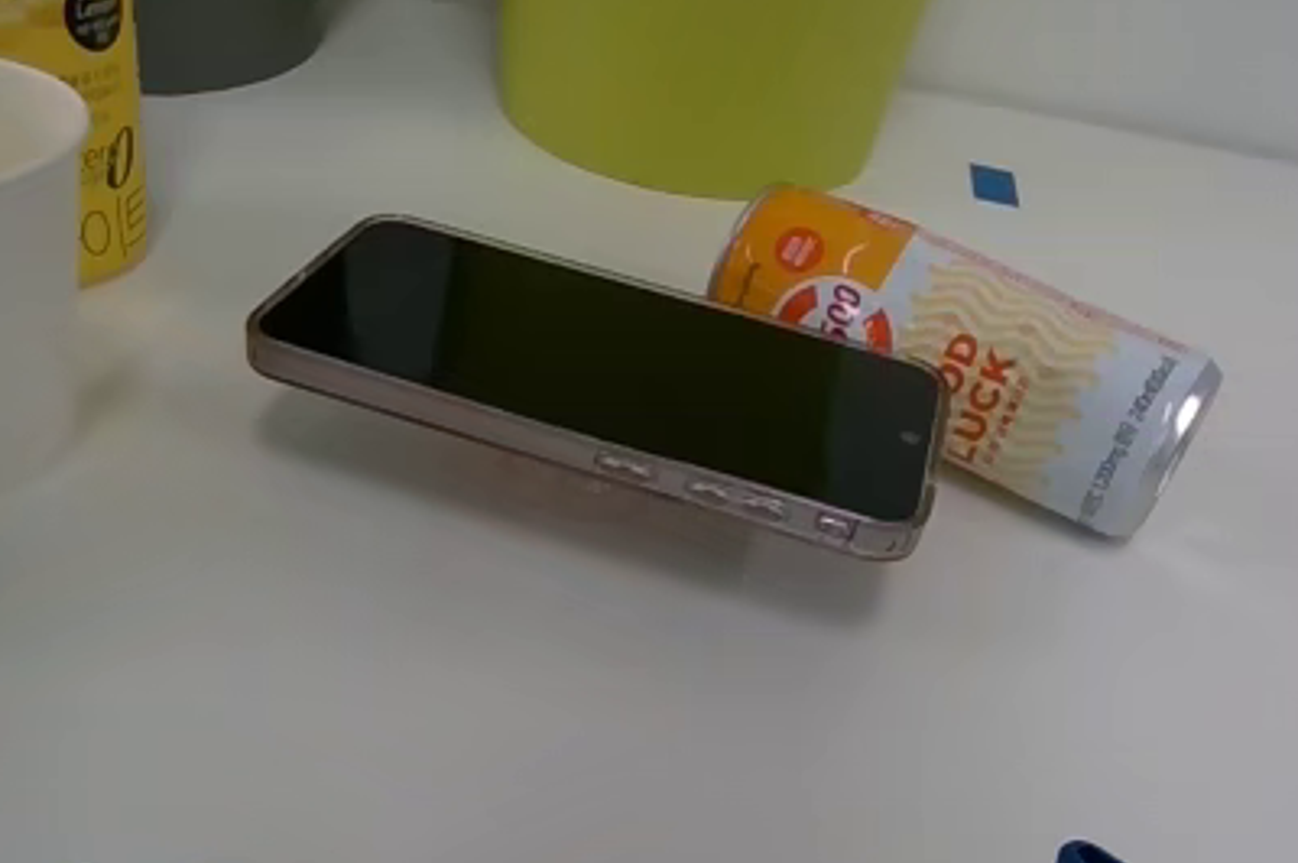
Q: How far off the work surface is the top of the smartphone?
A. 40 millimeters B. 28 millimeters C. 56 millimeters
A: A
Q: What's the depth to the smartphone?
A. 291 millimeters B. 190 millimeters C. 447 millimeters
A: A
